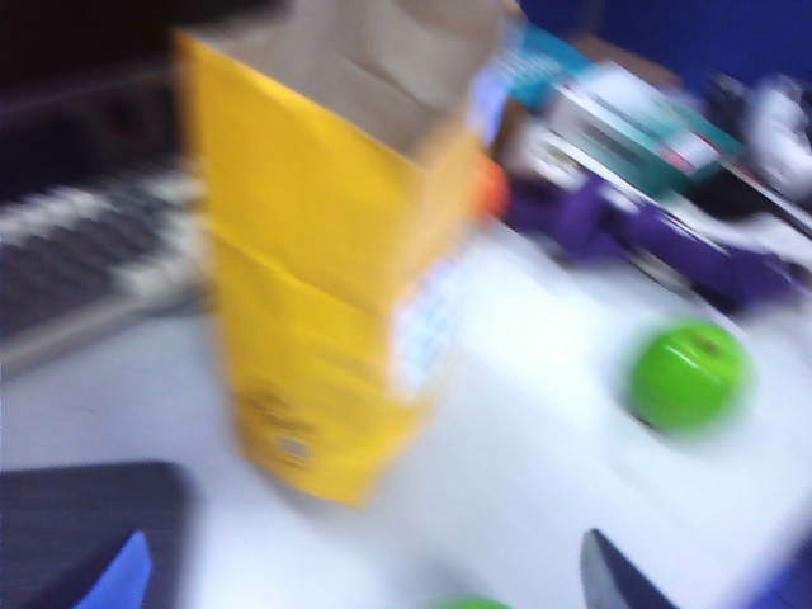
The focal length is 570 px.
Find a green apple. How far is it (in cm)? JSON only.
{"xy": [689, 374], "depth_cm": 37.2}
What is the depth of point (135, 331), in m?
0.45
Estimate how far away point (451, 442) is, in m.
0.40
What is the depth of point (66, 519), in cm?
32.0
